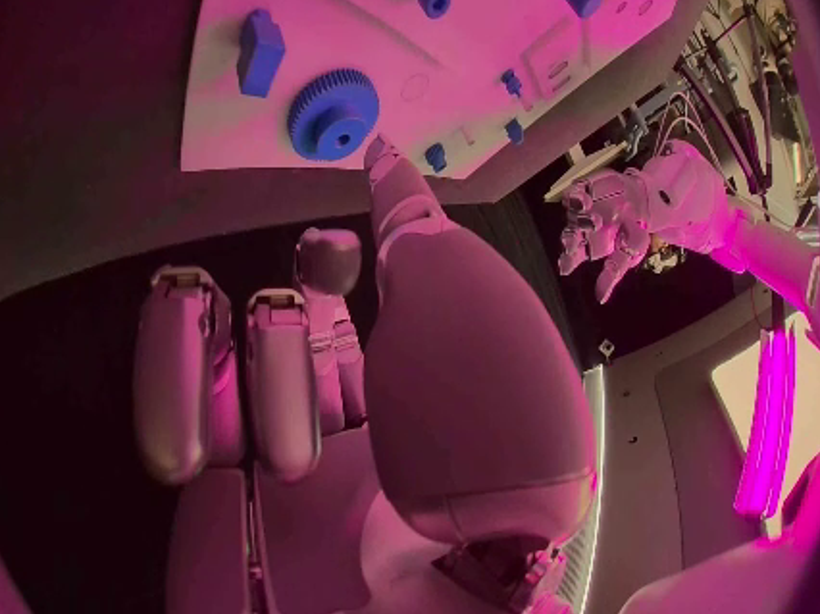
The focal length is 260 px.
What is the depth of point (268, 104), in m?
0.125
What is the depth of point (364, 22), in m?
0.105
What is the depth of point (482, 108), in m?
0.229
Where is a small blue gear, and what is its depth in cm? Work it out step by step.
Position in the image: (333, 112)
Opposite edges: (297, 151), (368, 80)
Apparent size = sqrt((368 - 297)^2 + (151 - 80)^2) = 100 px
True size: about 5.5 cm
Depth = focal length * true size / apparent size = 260 * 5.5 / 100 = 14.3 cm
